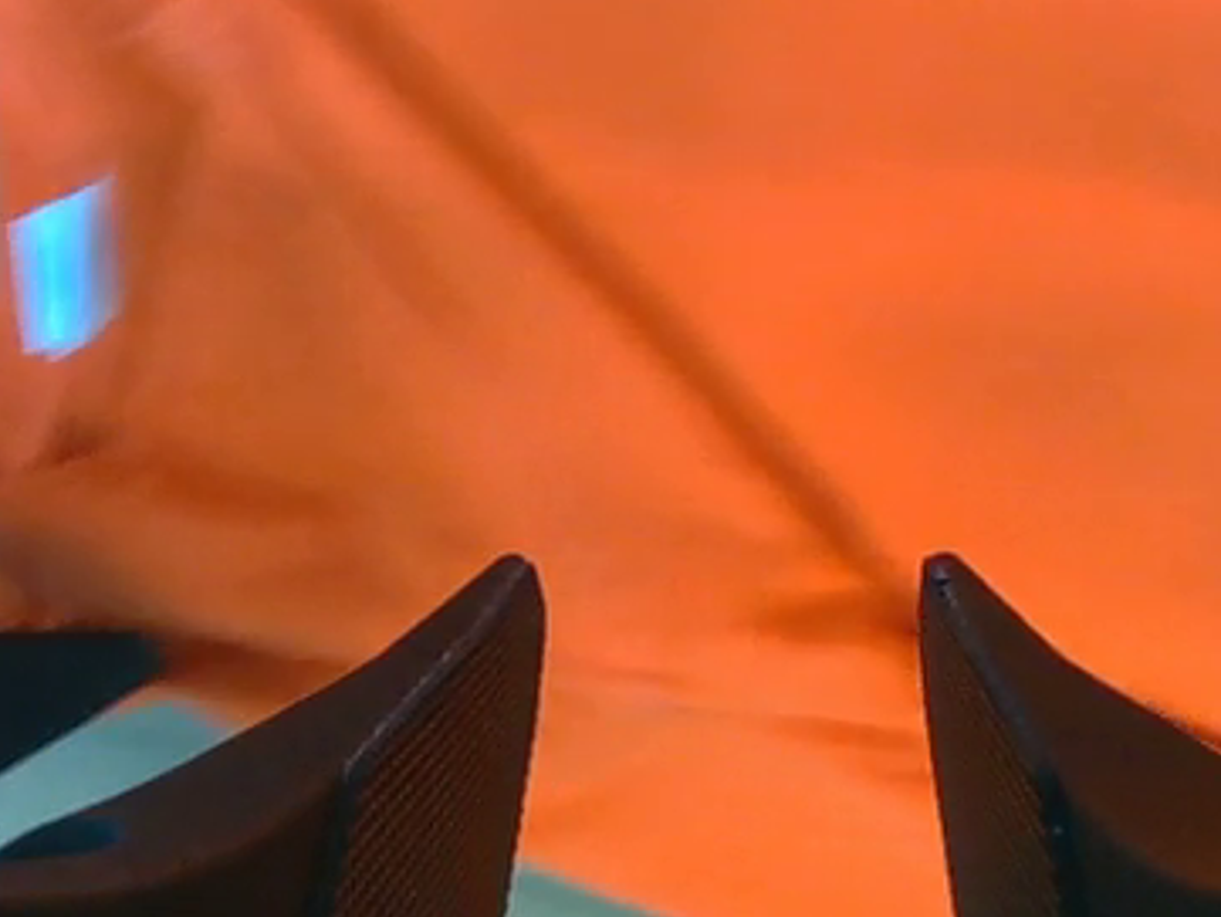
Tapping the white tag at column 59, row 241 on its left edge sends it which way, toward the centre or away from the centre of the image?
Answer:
Toward the centre.
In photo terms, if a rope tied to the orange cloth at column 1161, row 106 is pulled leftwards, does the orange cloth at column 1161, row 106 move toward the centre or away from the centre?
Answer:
Toward the centre.
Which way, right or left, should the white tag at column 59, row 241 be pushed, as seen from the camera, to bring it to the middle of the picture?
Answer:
Right.
